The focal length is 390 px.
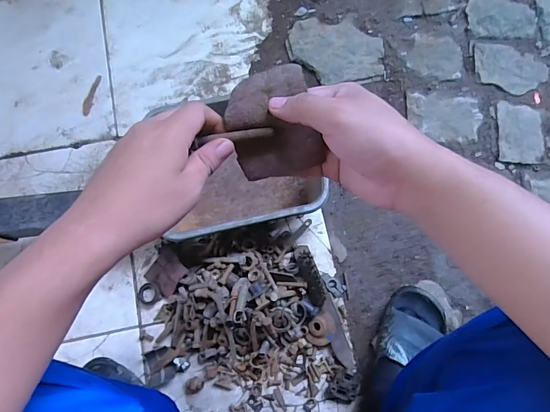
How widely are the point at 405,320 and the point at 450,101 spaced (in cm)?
48.9

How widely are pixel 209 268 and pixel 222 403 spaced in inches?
9.92

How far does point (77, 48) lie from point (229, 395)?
2.672ft

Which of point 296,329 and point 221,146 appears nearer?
point 221,146

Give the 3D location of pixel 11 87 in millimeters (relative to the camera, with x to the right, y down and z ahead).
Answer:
(-581, -263, 865)

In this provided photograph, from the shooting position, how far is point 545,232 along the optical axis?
24.9cm

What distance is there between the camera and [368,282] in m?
0.793

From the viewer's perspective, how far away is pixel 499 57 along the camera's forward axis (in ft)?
2.881

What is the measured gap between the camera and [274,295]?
710 millimetres

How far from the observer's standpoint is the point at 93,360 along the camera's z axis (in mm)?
711

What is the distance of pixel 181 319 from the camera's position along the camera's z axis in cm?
72.2

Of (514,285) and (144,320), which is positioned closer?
(514,285)

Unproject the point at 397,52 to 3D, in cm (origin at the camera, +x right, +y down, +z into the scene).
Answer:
(27.7, -34.9, 89.0)

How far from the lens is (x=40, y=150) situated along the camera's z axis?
0.836 meters

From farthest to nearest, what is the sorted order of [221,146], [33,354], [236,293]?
[236,293] → [221,146] → [33,354]

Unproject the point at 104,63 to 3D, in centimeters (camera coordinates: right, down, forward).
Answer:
(-38.4, -32.2, 88.3)

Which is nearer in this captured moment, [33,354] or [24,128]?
[33,354]

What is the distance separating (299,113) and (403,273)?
0.585 m

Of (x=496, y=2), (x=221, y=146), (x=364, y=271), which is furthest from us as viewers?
(x=496, y=2)

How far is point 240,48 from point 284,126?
0.646 m

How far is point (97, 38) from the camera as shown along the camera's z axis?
89.1cm

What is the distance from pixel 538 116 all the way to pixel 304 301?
652 millimetres

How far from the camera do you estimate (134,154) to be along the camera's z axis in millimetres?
292
